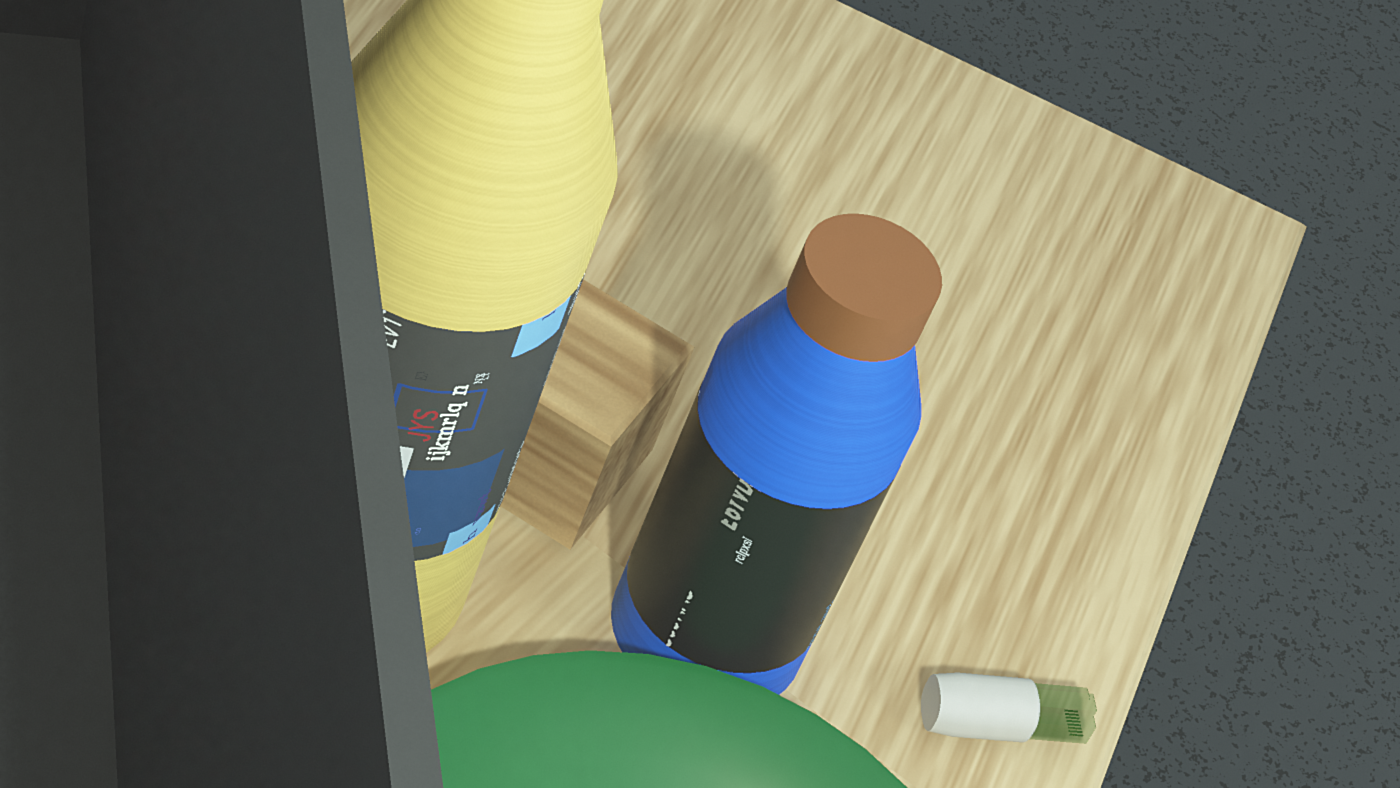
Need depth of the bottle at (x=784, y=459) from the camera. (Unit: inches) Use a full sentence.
The range from the camera to the bottle at (x=784, y=459) is 26.6 inches.

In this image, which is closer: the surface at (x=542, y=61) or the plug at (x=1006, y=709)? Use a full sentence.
Of the surface at (x=542, y=61) and the plug at (x=1006, y=709), nearest the camera position is the surface at (x=542, y=61).

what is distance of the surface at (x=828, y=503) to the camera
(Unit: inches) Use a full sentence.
The estimated depth of the surface at (x=828, y=503) from the camera is 27.0 inches.

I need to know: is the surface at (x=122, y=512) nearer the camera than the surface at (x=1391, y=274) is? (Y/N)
Y

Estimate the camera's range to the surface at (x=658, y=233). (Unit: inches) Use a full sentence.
From where the picture was taken, the surface at (x=658, y=233) is about 33.0 inches away.

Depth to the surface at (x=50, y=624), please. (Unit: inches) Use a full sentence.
The surface at (x=50, y=624) has a depth from the camera of 27.6 inches.

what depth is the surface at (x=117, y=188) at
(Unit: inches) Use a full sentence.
By my estimate, the surface at (x=117, y=188) is 29.0 inches from the camera.

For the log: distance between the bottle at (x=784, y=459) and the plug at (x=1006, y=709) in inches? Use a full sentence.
The 3D distance between the bottle at (x=784, y=459) and the plug at (x=1006, y=709) comes to 4.2 inches.

